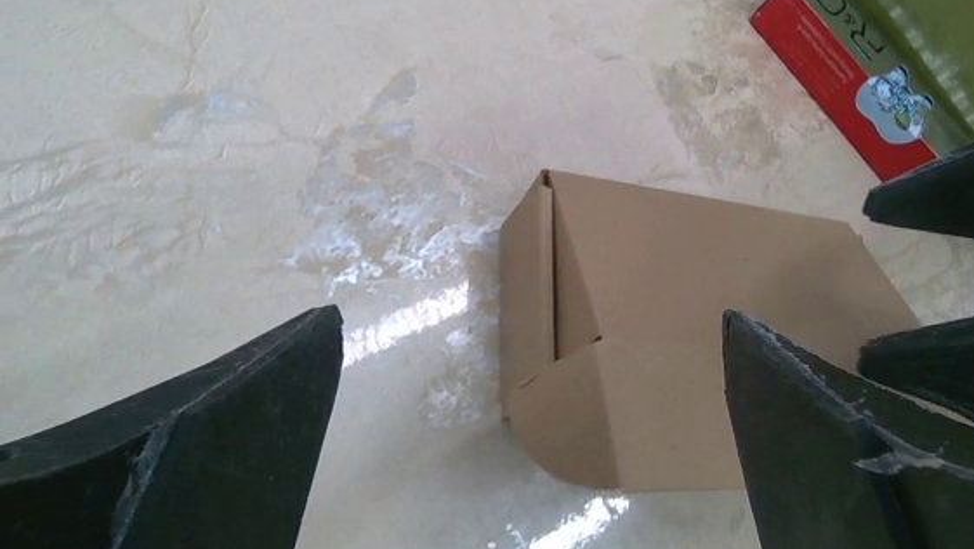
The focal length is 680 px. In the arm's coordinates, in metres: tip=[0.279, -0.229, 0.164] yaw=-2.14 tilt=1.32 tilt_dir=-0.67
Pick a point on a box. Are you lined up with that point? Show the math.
Box: at (622, 275)
Spot straight below the gripper: (399, 426)
Error right in the image ≈ 0.067 m
Error up in the image ≈ 0.050 m
Image right, in the arm's axes = (cos(yaw), sin(yaw)) = (cos(-2.14), sin(-2.14)) = (-0.539, -0.842)
Image up, in the arm's axes = (-sin(yaw), cos(yaw)) = (0.842, -0.539)
Move = error right * image right + error up * image up = 0.067 * (-0.539, -0.842) + 0.050 * (0.842, -0.539) = (0.006, -0.083) m
Goal = tip + move = (0.279, -0.229) + (0.006, -0.083) = (0.285, -0.312) m
Length of the move = sqrt(0.006^2 + (-0.083)^2) = 0.083 m
Lined up (within 0.02 m)? 0.083 >= 0.02, so no
